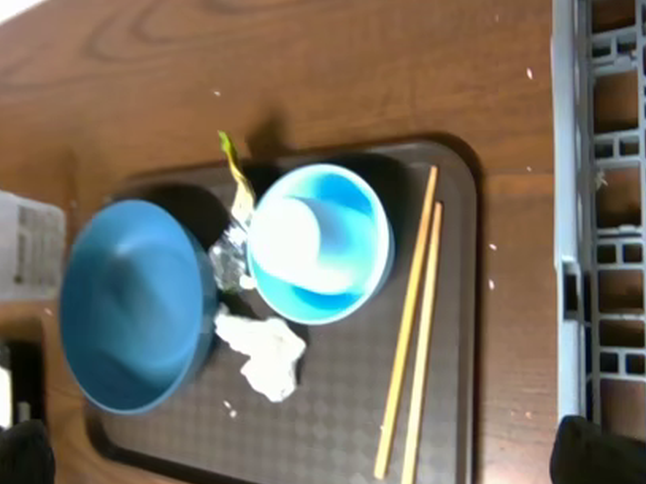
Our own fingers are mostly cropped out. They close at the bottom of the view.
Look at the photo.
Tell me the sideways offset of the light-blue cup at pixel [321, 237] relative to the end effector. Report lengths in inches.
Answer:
Right 0.7in.
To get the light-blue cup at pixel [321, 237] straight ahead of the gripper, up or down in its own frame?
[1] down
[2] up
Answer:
[1] down
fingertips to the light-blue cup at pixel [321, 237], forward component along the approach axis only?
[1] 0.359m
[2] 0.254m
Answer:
[2] 0.254m
